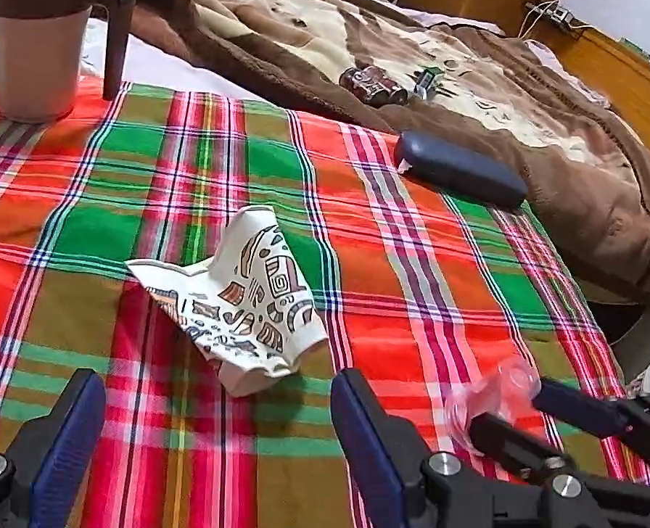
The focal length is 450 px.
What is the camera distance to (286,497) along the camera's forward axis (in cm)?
16.1

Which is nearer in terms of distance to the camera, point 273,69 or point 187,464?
point 187,464

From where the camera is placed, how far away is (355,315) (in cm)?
24.5

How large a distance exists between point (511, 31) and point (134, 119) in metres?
2.212

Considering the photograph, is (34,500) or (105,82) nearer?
(34,500)

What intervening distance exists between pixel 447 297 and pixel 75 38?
31.6cm

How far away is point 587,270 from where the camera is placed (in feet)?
2.727

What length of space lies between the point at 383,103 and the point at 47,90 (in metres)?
0.576

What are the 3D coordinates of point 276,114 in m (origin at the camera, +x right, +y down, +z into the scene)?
(-0.041, -0.136, 0.392)

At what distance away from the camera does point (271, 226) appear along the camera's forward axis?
20.7 cm

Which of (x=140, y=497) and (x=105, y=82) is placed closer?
(x=140, y=497)

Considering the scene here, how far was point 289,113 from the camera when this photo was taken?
1.328 ft

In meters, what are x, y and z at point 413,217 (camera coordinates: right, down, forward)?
(0.069, -0.035, 0.341)

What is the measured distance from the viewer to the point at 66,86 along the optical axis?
28.0cm

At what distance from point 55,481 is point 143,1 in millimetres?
824

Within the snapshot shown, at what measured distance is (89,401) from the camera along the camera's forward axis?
95mm

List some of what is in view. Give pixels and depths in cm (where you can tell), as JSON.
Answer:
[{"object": "dark blue case", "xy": [459, 171], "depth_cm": 39.9}, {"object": "tall brown-banded mug", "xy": [42, 35], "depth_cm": 23.4}, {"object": "clear cup", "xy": [495, 390]}, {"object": "brown blanket", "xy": [408, 71]}]

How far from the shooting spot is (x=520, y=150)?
2.375 feet
